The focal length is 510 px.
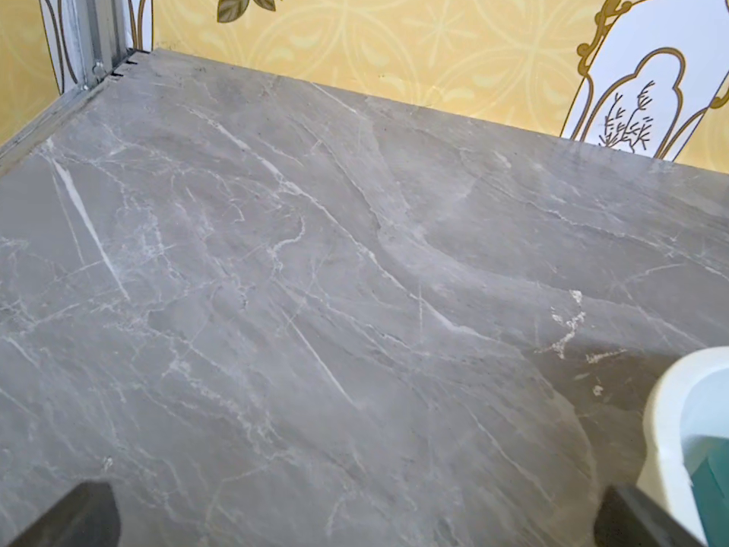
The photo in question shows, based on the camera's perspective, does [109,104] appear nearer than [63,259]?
No

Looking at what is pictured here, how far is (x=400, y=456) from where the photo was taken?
22.9cm

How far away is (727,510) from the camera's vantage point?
0.614 feet

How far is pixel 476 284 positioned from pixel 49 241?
247 millimetres

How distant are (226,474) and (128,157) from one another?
0.226m

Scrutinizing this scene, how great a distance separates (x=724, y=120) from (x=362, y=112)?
35.9 cm

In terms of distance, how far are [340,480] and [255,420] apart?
0.044m

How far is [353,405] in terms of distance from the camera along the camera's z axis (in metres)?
0.243

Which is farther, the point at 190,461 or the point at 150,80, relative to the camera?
the point at 150,80

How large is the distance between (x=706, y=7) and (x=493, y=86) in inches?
7.41

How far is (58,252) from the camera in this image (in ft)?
0.889

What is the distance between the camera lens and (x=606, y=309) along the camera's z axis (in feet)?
1.064

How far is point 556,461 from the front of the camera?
24.3 cm

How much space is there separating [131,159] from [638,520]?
13.59 inches

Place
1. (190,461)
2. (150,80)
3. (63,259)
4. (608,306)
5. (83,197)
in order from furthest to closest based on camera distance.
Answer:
(150,80) → (608,306) → (83,197) → (63,259) → (190,461)

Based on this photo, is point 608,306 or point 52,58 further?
point 52,58

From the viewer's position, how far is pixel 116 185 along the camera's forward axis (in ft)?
1.046

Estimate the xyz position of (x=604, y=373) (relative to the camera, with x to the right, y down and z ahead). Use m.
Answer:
(0.129, 0.049, 0.286)

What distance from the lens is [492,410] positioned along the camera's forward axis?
0.838 feet

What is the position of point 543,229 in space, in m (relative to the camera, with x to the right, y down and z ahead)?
(0.129, -0.032, 0.373)

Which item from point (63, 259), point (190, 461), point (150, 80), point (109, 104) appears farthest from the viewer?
point (150, 80)

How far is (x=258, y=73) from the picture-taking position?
18.58 inches

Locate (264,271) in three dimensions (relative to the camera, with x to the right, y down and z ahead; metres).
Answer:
(-0.058, -0.002, 0.291)
